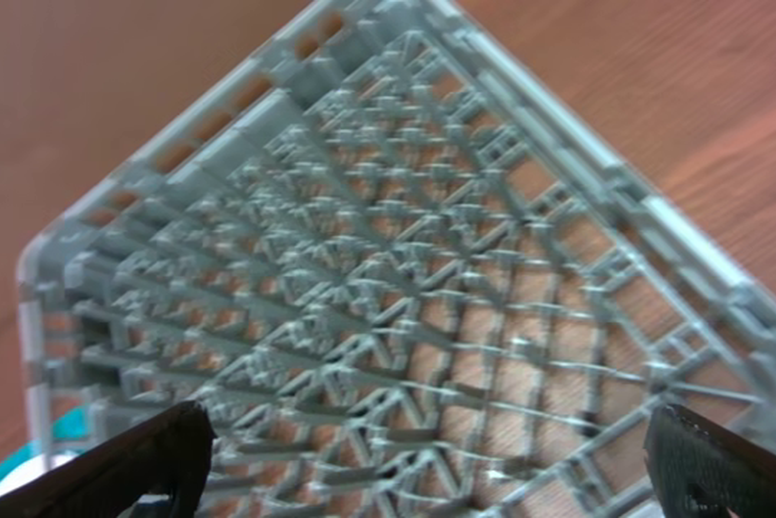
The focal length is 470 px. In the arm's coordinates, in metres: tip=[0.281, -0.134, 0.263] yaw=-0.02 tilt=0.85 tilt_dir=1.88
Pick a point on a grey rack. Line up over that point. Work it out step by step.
Grey rack: at (377, 261)
Going straight down, the gripper lands at: (559, 434)
Gap right in the picture ≈ -0.142 m
Gap up in the picture ≈ 0.141 m
Picture right, in the arm's axes = (cos(yaw), sin(yaw)) = (cos(-0.02), sin(-0.02)) = (1.000, -0.020)
Picture up, in the arm's axes = (-sin(yaw), cos(yaw)) = (0.020, 1.000)
Move = gap right * picture right + gap up * picture up = -0.142 * (1.000, -0.020) + 0.141 * (0.020, 1.000) = (-0.139, 0.144) m
Target = tip + move = (0.281, -0.134) + (-0.139, 0.144) = (0.142, 0.010) m
Distance to move = sqrt((-0.139)^2 + 0.144^2) = 0.200 m
Lined up before the move (within 0.02 m)? 0.200 >= 0.02, so no
